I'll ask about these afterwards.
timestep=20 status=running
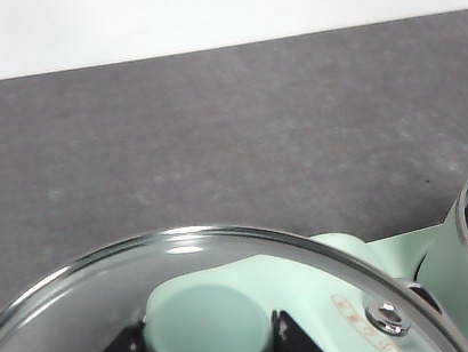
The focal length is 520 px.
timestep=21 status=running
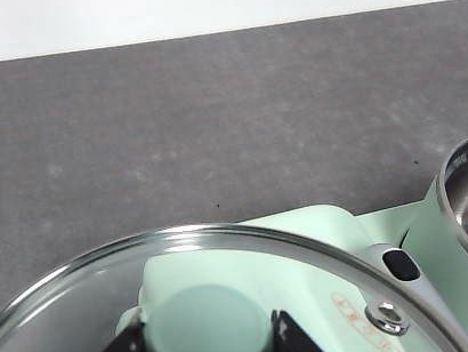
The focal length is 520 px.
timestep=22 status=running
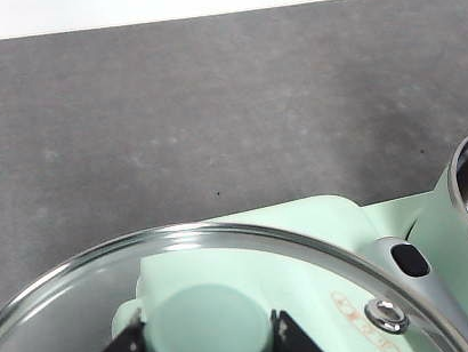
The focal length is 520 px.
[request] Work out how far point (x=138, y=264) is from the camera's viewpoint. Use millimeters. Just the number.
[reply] 179
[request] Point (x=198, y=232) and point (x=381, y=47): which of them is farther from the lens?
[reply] point (x=381, y=47)
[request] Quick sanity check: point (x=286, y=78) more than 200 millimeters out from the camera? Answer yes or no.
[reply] Yes.
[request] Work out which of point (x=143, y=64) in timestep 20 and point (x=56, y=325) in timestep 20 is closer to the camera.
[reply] point (x=56, y=325) in timestep 20
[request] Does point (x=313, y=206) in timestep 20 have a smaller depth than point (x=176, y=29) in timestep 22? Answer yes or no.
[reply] Yes.
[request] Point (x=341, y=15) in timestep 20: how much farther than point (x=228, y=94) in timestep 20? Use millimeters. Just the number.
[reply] 117
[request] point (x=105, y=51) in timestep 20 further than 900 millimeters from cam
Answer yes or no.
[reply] No.
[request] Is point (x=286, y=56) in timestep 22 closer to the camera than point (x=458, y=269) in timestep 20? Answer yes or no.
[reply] No.
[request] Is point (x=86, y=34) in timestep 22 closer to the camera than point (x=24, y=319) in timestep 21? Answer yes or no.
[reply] No.
